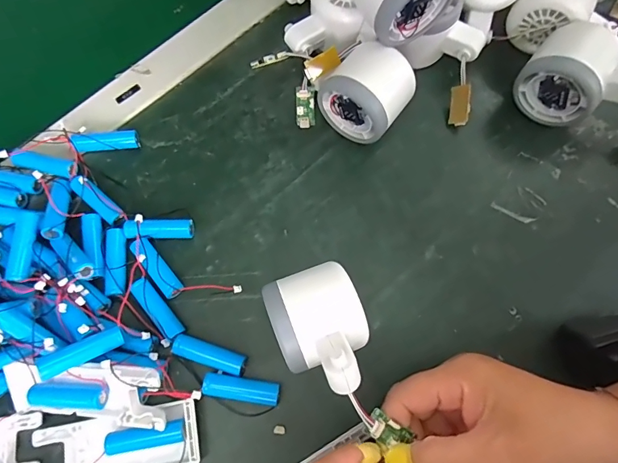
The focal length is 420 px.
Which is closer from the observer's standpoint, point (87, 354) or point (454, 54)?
point (87, 354)

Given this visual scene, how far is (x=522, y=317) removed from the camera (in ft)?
0.971

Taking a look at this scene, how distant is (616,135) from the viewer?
33.9 cm

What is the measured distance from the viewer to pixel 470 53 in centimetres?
33.5

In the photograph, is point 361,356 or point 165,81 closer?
point 361,356

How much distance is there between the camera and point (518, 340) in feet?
0.959

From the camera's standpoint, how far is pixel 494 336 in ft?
0.963

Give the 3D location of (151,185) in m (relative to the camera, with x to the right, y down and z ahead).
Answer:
(-0.127, -0.037, 0.333)

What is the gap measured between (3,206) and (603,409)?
409mm

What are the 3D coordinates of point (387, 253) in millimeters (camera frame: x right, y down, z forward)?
(59, 17, 314)

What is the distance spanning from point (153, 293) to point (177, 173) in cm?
10.1

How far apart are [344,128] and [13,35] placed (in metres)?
0.360

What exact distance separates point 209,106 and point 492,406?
0.989 feet

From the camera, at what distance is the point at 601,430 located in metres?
0.209

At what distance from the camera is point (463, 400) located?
23.0 centimetres

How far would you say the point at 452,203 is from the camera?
32.5 cm

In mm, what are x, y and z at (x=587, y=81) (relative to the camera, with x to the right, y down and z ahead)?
(195, -105, 298)

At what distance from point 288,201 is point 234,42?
0.535ft

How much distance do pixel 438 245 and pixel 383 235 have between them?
0.041 m

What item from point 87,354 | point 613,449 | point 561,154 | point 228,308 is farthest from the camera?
point 561,154

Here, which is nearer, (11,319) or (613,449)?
(613,449)

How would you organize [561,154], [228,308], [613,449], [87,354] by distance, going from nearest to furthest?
[613,449] → [87,354] → [228,308] → [561,154]

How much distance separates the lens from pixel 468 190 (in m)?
0.329
